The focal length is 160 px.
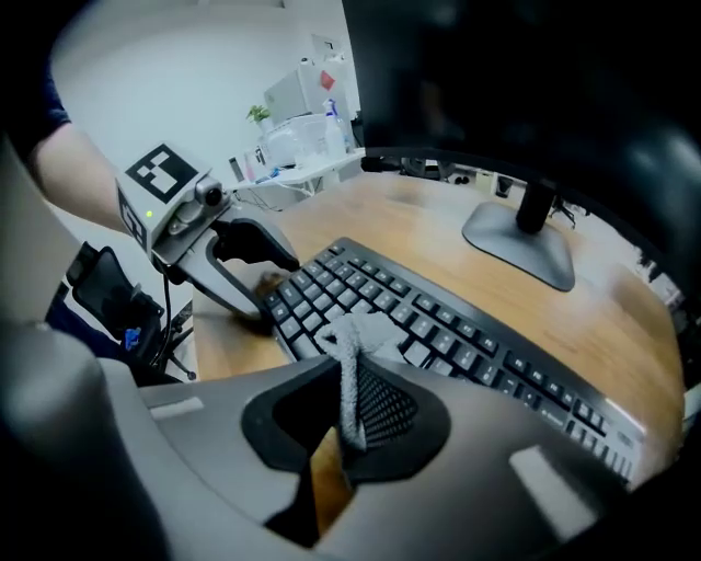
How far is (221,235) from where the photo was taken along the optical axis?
0.517 ft

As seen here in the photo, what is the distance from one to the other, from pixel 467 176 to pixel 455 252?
3226 mm

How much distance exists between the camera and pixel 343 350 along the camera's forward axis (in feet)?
0.312

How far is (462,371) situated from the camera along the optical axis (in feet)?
0.296

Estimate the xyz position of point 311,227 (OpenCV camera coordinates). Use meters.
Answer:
(-0.078, -0.093, 0.309)

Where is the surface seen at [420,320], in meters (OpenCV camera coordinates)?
(0.054, 0.036, 0.122)

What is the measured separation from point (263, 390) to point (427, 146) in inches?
12.59

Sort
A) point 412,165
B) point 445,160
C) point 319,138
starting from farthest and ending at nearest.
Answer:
point 412,165, point 319,138, point 445,160

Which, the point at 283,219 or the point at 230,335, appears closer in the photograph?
the point at 230,335

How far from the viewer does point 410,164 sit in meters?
1.359

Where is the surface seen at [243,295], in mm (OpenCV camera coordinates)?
(-99, 18, 136)

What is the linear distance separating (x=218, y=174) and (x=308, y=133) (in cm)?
103.3

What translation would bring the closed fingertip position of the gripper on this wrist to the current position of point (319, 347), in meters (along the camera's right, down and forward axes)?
(-0.019, 0.005, 0.018)

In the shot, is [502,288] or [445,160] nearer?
[502,288]

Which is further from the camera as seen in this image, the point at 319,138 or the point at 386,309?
the point at 319,138

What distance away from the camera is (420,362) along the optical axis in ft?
0.333

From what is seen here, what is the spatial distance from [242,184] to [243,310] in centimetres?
128.3

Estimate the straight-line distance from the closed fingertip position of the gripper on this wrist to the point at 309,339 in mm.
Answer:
38

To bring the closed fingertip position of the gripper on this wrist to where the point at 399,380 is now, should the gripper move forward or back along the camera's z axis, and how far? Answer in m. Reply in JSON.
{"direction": "back", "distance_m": 0.039}

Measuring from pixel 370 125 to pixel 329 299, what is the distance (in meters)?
0.314

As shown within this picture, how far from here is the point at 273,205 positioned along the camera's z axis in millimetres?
1408

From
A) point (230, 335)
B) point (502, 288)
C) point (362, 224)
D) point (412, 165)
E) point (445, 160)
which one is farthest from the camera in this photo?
point (412, 165)

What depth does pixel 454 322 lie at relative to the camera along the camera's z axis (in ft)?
0.374

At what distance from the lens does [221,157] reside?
1.041m

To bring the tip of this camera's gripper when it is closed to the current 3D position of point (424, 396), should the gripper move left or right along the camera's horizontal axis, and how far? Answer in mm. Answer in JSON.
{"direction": "right", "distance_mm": 36}

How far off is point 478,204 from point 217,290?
0.441m

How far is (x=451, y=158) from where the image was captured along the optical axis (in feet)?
0.611
